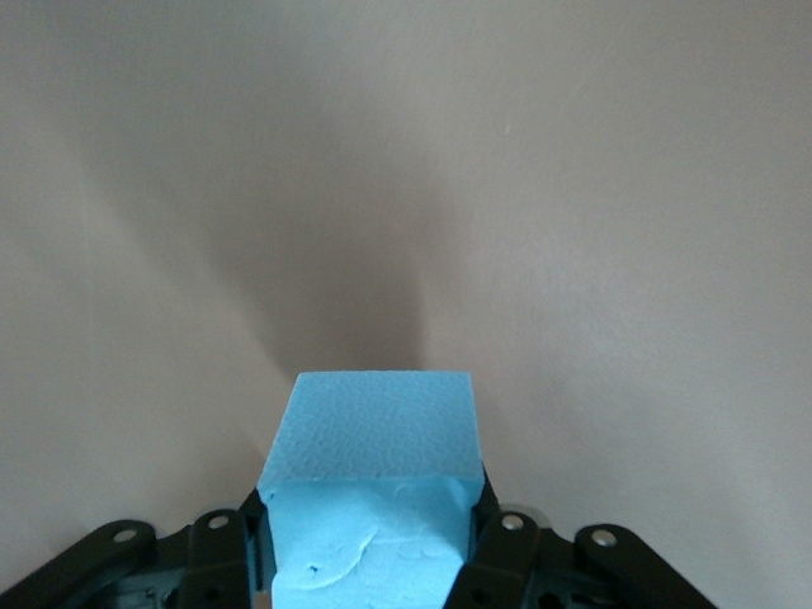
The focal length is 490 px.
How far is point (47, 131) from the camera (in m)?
0.21
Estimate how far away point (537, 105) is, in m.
0.20
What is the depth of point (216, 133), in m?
0.21
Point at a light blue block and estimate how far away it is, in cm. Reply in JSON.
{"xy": [371, 485], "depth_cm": 12.5}
